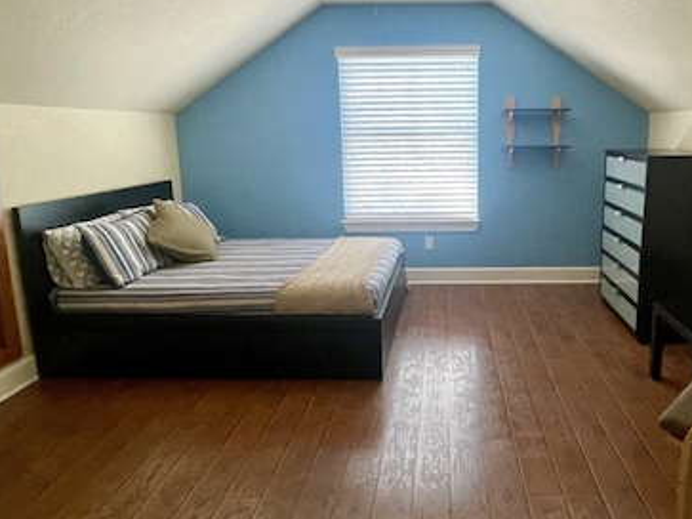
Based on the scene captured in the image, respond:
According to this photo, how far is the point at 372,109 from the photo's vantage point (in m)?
4.24

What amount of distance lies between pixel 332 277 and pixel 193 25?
1.81 m

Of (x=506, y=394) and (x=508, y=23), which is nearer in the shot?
(x=506, y=394)

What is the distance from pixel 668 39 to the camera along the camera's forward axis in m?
2.28

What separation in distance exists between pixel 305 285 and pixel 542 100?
2617 millimetres

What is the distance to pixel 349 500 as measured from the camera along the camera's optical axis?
6.59ft

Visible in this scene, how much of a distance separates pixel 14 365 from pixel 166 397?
89 centimetres

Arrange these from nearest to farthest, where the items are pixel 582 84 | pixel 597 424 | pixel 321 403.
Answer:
1. pixel 597 424
2. pixel 321 403
3. pixel 582 84

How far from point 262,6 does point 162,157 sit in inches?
64.8

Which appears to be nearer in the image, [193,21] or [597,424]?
[597,424]

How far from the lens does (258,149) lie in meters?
4.52

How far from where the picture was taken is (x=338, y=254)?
3.58 m

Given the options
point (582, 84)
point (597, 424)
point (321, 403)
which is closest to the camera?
point (597, 424)

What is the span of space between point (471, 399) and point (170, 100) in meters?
3.33

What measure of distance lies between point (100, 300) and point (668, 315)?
317 centimetres

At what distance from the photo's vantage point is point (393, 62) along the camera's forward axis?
13.4 feet

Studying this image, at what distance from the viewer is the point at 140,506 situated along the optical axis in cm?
215

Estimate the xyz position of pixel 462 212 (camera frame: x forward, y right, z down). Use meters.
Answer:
(4.32, 1.10, -0.44)

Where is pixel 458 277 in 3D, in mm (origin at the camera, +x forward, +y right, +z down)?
(4399, 1073, 151)

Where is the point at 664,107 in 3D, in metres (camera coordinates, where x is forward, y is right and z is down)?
(3.37, 2.53, -1.20)

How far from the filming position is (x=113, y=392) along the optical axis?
310 cm

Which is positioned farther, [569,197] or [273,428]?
[569,197]

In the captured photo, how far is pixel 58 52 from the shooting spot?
276 cm
